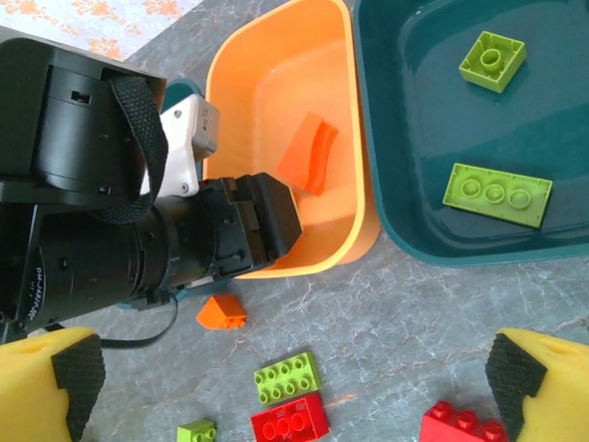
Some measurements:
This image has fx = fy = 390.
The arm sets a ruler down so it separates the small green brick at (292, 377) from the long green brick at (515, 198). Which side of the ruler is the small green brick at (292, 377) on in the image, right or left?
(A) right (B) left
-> (B) left
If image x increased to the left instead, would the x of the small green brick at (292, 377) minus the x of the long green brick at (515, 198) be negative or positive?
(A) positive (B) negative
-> (A) positive
